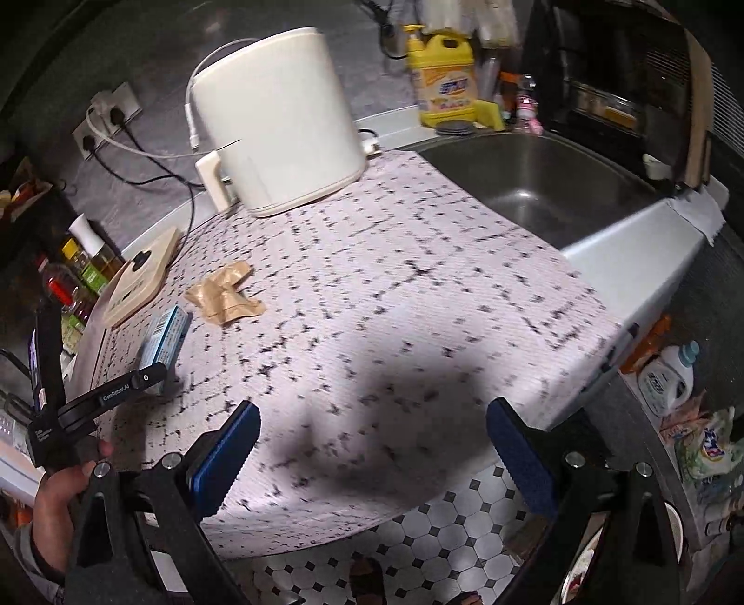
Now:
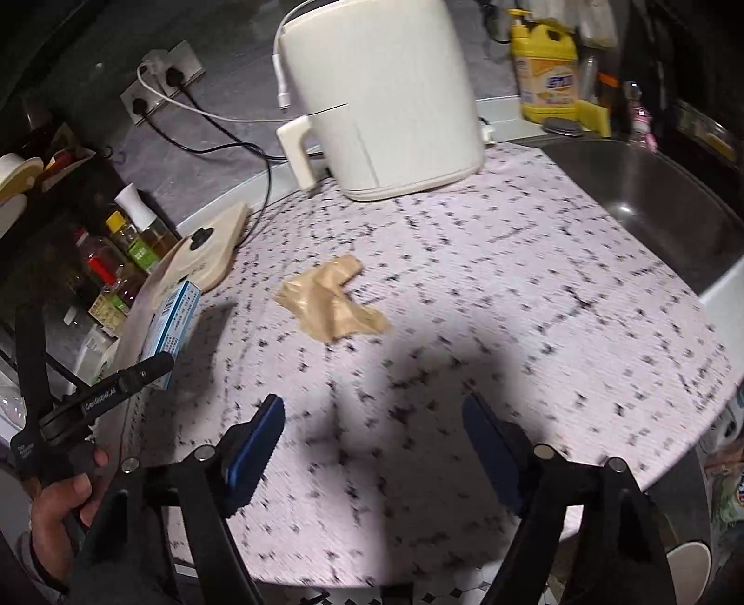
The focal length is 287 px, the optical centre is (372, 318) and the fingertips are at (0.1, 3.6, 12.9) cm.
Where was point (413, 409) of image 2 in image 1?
[274, 365]
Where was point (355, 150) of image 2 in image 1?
[252, 176]
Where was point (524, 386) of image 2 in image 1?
[357, 340]
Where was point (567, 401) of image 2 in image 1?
[394, 348]
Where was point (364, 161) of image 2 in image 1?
[259, 184]
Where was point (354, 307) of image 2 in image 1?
[240, 298]
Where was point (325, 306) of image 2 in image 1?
[216, 298]
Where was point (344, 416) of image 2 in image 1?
[230, 377]
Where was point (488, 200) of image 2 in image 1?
[358, 203]
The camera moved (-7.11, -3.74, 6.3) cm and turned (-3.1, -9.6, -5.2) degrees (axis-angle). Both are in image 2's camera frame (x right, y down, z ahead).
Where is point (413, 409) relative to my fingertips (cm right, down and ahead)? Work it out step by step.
Match in image 1: (274, 365)
Lens distortion: too large to triangulate
Depth ≈ 17.5 cm
Right of the camera ≈ 2.6 cm
Down from the camera ≈ 5.8 cm
From the fingertips = (right, down, depth) - fingertips = (2.6, 5.8, 17.5) - (0.1, 3.6, 12.9) = (2.5, 2.2, 4.6) cm
Would the fingertips close on that exact spot? no
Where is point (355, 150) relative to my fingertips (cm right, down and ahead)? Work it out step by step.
Match in image 1: (252, 176)
Lens distortion: too large to triangulate
Depth ≈ 27.7 cm
Right of the camera ≈ -1.8 cm
Down from the camera ≈ -18.7 cm
From the fingertips = (right, down, depth) - fingertips = (-1.8, -18.7, 27.7) - (0.1, 3.6, 12.9) = (-1.9, -22.3, 14.8) cm
Would the fingertips close on that exact spot? no
